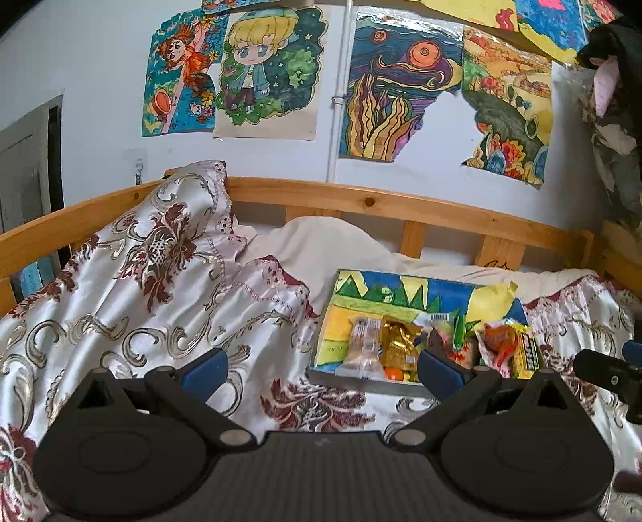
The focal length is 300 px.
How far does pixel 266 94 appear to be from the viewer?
58.7 cm

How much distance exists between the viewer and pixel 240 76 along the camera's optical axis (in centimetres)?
57.1

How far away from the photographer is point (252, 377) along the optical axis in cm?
31.9

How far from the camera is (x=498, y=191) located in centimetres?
60.5

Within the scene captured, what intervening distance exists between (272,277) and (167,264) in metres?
0.172

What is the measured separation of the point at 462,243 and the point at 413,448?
659 mm

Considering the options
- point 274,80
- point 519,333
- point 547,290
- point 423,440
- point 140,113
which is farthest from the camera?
point 140,113

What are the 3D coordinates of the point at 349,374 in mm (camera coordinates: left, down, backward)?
(-30, 111, -334)

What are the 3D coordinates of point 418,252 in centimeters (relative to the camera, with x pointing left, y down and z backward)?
(-21.0, -5.8, -62.9)

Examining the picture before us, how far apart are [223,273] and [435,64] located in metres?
0.633

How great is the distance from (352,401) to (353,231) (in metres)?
0.340

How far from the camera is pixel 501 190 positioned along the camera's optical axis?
1.974ft

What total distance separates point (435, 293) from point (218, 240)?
40.8cm

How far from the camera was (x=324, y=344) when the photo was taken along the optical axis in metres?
0.434

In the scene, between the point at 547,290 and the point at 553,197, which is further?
the point at 553,197

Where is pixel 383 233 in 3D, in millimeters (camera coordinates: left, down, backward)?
(-132, -100, -635)

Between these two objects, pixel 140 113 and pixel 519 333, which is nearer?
pixel 519 333

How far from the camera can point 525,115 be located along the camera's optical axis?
20.04 inches

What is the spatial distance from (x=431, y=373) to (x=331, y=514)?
0.308 feet

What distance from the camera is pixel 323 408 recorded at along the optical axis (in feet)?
1.112

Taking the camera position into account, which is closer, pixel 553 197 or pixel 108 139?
pixel 553 197

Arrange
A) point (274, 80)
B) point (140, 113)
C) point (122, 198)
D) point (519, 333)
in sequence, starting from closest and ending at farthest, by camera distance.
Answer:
point (519, 333) < point (122, 198) < point (274, 80) < point (140, 113)

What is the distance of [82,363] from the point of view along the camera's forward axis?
21.0 cm
